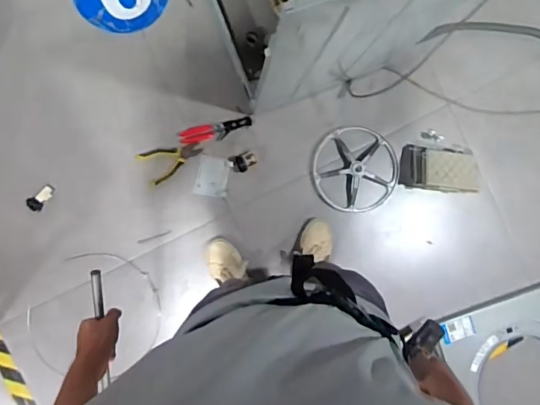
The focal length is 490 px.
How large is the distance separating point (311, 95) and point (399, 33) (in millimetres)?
312

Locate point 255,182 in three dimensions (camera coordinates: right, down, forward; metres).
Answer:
(-0.045, -0.060, 1.478)

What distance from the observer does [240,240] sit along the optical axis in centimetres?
147.7

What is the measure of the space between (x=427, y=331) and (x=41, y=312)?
43.39 inches

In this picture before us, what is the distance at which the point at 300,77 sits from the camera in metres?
1.452

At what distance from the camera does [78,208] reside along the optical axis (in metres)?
1.444

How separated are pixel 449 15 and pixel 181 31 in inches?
30.10

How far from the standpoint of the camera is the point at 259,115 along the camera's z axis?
1.472m

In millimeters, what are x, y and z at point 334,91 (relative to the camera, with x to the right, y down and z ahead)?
(203, -345, 1515)

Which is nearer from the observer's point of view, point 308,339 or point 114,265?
point 308,339

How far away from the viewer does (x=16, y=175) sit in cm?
141.9

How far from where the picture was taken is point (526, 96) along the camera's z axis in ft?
5.026

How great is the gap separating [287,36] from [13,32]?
2.604ft

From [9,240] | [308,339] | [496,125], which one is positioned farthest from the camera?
[496,125]

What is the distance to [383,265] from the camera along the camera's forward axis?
1529 mm

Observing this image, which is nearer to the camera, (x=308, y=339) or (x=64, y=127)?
(x=308, y=339)

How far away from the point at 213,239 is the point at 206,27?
0.625m

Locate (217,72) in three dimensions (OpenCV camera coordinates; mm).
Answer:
(-155, -388, 1457)

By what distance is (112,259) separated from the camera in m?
1.450

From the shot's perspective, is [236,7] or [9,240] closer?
[9,240]

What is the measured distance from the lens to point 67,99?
1443 millimetres

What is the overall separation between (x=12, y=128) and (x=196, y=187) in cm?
54.9

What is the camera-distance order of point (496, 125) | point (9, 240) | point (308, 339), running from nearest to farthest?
point (308, 339) → point (9, 240) → point (496, 125)
